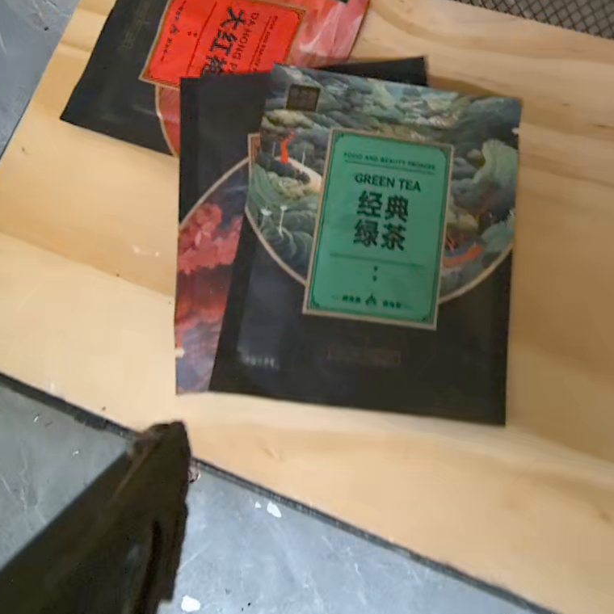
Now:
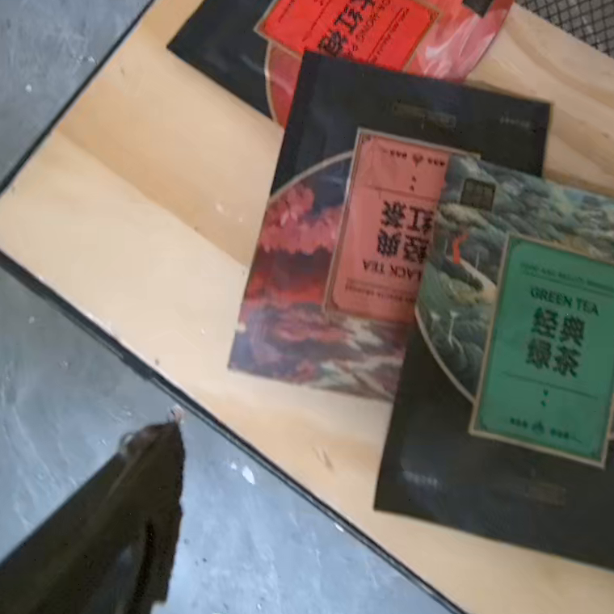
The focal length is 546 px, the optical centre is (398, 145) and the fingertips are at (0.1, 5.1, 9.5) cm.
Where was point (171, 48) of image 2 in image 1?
[65, 116]
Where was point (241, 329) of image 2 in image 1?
[180, 353]
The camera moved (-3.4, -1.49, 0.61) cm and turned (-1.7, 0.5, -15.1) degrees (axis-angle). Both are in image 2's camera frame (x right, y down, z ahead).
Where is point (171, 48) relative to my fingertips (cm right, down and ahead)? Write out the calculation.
Match in image 1: (65, 116)
Lens distortion: small
Without the rotation = (65, 116) rotated by (1.7, -0.5, 15.1) degrees = (78, 12)
Parallax in x = 78 - 171 = -93 px
Pixels from centre = 78 - 398 = -320 px
Depth = (focal length * move right - pixels from centre * move ahead) / parallax = (546 * (-3.4) - (-320) * 0.61) / (-93) = (-1856.4 - (-195.2)) / (-93) = -1661.2 / (-93) = 17.9 cm
Right of the camera ≈ -7.4 cm
Down from the camera ≈ -3.0 cm
From the fingertips = (right, down, depth) - fingertips = (-7.4, -3.0, 17.9) - (0.1, 5.1, 9.5) = (-7.5, -8.1, 8.4) cm
Between the fingers? no
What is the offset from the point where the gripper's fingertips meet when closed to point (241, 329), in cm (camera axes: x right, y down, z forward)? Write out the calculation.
Match in image 1: (180, 353)
Lens distortion: small
Without the rotation = (180, 353) rotated by (1.7, -0.5, 15.1) degrees = (132, 272)
Parallax in x = 132 - 241 = -109 px
Pixels from centre = 132 - 398 = -266 px
Depth = (focal length * move right - pixels from centre * move ahead) / parallax = (546 * (-3.4) - (-266) * 0.61) / (-109) = (-1856.4 - (-162.26)) / (-109) = -1694.14 / (-109) = 15.5 cm
Right of the camera ≈ -4.5 cm
Down from the camera ≈ 4.9 cm
From the fingertips = (right, down, depth) - fingertips = (-4.5, 4.9, 15.5) - (0.1, 5.1, 9.5) = (-4.6, -0.2, 6.0) cm
Between the fingers? no
